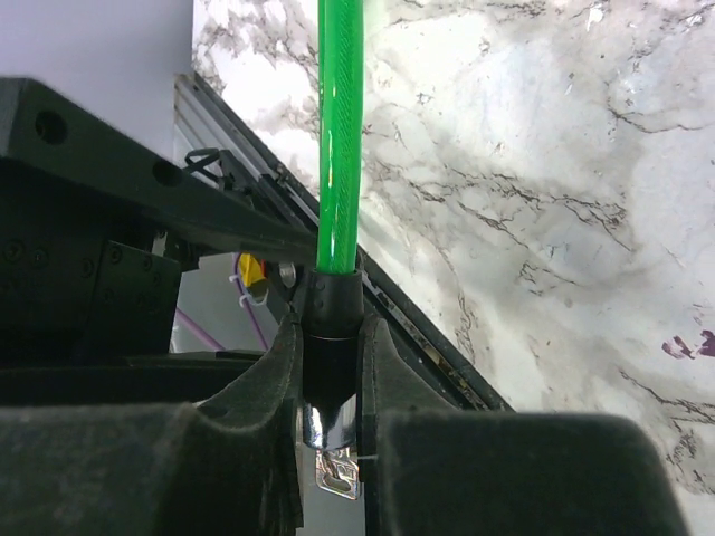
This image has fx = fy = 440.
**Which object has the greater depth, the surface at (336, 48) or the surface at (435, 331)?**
surface at (435, 331)

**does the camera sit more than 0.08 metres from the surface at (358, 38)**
Yes

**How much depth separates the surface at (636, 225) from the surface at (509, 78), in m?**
0.032

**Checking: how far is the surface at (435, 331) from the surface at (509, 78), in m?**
0.148

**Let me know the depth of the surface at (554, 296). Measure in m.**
0.203

